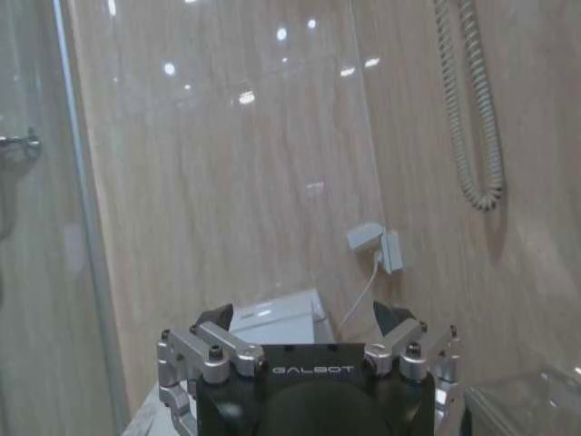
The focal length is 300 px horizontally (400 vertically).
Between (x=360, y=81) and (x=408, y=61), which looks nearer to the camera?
(x=408, y=61)

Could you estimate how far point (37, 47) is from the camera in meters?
1.120

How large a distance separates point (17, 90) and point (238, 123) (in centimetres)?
86.1

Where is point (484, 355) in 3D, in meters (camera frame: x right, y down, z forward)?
(0.312, 0.161, 0.482)

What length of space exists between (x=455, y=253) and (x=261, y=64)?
831 mm

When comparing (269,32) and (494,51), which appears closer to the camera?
(494,51)

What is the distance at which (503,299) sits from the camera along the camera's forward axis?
1.349 ft

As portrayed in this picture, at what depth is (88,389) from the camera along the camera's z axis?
1034 mm

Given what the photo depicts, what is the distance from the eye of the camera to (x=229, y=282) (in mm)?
1056

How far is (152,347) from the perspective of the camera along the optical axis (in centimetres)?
104.8

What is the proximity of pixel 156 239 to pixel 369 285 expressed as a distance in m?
0.778

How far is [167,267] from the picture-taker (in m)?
1.079

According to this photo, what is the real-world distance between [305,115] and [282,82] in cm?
12.7

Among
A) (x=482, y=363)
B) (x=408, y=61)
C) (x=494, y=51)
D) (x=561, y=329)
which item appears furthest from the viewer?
(x=408, y=61)

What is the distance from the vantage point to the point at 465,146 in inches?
18.11

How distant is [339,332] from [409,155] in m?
0.507

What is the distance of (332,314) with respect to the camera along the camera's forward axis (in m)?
1.008

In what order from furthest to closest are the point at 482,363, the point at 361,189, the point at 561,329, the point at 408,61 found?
1. the point at 361,189
2. the point at 408,61
3. the point at 482,363
4. the point at 561,329

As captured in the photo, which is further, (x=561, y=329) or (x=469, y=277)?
(x=469, y=277)

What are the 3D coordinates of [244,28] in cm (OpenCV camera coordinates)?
(-18.3, -54.5, 108.7)

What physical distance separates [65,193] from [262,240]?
29.40 inches

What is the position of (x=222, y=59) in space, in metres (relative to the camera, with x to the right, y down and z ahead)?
(-0.266, -0.462, 1.095)

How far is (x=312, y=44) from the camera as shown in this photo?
1057 millimetres
